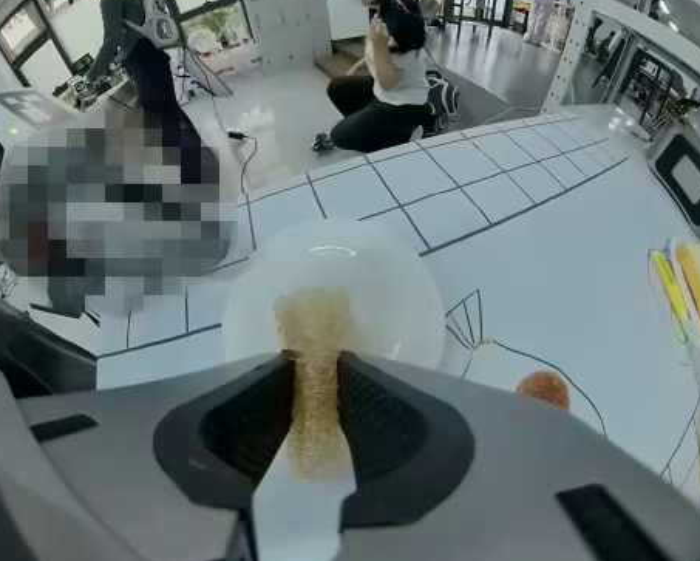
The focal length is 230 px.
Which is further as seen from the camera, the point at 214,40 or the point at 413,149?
the point at 214,40

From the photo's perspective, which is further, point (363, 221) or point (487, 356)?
point (363, 221)

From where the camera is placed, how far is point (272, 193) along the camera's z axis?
21.8 cm

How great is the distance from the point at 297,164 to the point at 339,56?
6.634ft

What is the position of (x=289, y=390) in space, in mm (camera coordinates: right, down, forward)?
(-26, 50, 100)

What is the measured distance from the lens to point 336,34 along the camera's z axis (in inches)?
77.14

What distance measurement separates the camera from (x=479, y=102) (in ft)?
4.25

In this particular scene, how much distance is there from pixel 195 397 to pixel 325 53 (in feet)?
11.21

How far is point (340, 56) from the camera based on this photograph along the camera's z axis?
2030 mm

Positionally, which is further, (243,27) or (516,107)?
(243,27)

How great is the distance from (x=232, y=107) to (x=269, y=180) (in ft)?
4.45

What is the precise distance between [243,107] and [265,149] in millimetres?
890

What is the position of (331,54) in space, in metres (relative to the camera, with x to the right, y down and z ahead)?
(-0.141, -2.736, 2.067)

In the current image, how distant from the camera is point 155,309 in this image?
169mm

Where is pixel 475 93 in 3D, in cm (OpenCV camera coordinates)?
(96.3, -129.6, 129.1)

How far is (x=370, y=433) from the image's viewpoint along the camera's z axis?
82 mm

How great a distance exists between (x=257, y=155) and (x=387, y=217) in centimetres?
164.8

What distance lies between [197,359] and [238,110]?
8.212ft

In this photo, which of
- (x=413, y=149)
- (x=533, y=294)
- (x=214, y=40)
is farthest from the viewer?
(x=214, y=40)

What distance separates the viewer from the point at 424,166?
0.743 ft

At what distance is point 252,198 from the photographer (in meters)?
0.22

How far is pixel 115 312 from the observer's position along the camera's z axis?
0.17 m

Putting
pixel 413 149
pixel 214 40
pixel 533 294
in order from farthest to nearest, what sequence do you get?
pixel 214 40, pixel 413 149, pixel 533 294
